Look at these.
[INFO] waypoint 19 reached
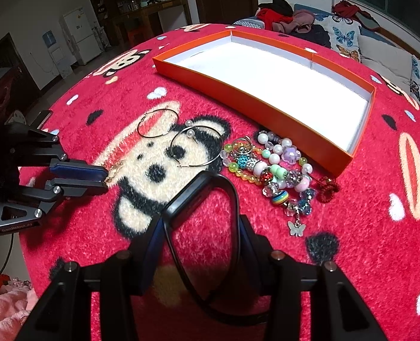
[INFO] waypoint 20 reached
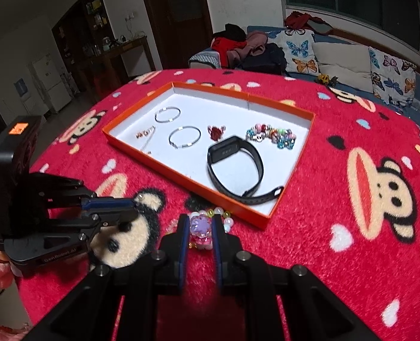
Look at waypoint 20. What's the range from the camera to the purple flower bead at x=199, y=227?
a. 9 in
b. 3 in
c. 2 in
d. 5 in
d. 5 in
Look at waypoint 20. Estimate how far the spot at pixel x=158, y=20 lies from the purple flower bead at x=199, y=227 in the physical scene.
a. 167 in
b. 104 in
b. 104 in
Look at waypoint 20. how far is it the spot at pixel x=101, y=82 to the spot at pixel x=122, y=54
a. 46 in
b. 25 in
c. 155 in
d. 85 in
b. 25 in
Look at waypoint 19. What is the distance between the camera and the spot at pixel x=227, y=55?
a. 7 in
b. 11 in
b. 11 in
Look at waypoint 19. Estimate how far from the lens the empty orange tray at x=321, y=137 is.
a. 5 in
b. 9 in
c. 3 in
a. 5 in
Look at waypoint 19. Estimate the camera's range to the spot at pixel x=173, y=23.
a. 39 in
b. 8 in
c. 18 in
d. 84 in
d. 84 in
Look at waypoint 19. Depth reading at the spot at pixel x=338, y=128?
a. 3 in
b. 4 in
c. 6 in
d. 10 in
c. 6 in
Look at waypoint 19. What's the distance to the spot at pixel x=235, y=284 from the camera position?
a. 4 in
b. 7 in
a. 4 in
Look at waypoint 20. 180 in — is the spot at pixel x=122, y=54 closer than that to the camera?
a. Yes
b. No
a. Yes
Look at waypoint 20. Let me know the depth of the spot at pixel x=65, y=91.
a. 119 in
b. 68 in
a. 119 in
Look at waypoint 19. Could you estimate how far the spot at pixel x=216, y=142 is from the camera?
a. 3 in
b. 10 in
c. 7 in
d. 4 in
c. 7 in
